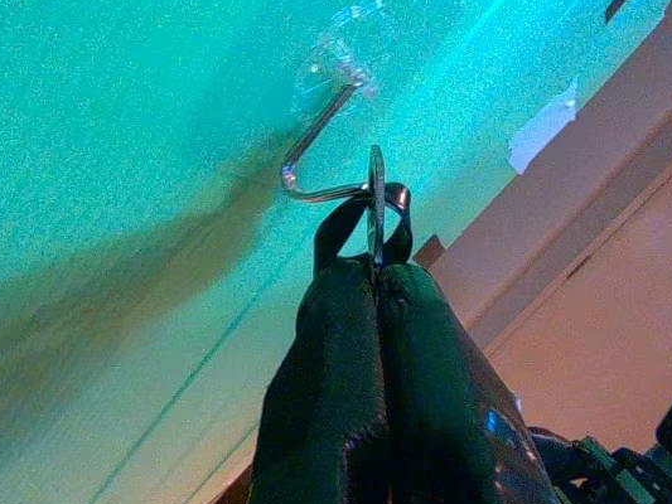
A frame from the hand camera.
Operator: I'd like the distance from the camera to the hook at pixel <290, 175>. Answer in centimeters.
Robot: 10.0 cm
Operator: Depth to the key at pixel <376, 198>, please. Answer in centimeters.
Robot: 9.7 cm
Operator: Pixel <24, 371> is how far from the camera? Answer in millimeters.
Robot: 89 mm
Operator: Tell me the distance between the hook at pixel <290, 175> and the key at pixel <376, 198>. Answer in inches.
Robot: 0.7 in
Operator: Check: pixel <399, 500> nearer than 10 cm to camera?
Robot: yes
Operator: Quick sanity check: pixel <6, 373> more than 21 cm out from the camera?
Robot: no
